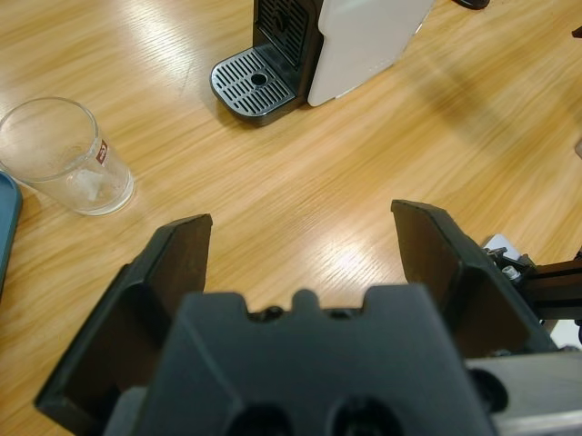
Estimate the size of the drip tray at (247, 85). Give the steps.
True size ≈ 8.2 cm
Edges: (225, 60), (270, 111)
Size in the image = √((270 - 225)² + (111 - 60)²) = 68 px
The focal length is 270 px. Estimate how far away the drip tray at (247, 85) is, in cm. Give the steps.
Depth = focal length × true size / size in the image = 270 × 8.2 / 68 = 32.6 cm
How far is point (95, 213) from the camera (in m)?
0.259
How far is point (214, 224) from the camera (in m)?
0.285
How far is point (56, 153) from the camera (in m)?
0.259
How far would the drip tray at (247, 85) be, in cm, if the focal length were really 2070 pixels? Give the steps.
Depth = focal length × true size / size in the image = 2070 × 8.2 / 68 = 249.6 cm
